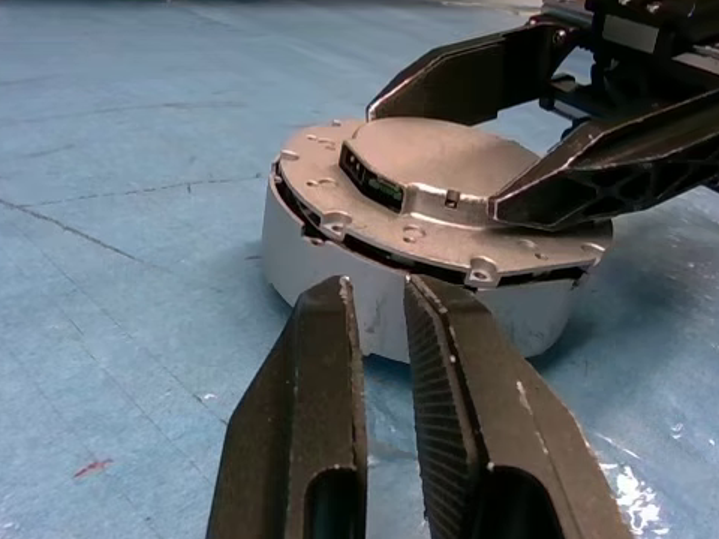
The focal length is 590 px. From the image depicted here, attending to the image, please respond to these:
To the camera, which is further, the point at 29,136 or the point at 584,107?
the point at 29,136

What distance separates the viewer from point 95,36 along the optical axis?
1.234 feet

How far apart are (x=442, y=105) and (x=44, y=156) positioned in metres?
0.15

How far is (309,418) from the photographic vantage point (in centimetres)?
6.5

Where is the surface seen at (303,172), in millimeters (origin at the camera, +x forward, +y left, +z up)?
(158, 15, 26)

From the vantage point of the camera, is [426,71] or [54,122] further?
[54,122]

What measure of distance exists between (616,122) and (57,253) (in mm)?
154

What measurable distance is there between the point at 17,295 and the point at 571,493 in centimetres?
14.2

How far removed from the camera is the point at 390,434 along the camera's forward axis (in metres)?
0.14

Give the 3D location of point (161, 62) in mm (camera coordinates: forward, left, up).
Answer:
(352, 121, 127)

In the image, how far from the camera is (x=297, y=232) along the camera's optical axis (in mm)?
148

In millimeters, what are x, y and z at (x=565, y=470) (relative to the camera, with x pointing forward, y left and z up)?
(62, -21, -21)

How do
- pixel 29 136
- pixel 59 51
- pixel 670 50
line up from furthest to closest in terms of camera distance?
pixel 59 51, pixel 29 136, pixel 670 50

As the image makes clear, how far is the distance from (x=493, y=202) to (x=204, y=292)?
8.2cm

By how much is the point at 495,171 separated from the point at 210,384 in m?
0.09

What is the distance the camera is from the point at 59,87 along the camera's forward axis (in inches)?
11.10

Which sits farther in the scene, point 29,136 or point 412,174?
point 29,136

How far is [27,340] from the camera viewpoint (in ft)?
0.45

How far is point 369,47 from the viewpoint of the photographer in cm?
50.7

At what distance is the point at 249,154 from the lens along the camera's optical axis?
254 mm

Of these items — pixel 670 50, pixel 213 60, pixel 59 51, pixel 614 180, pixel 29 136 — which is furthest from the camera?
pixel 213 60

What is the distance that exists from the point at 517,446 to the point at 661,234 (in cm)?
23.3

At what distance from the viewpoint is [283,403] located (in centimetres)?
6.8
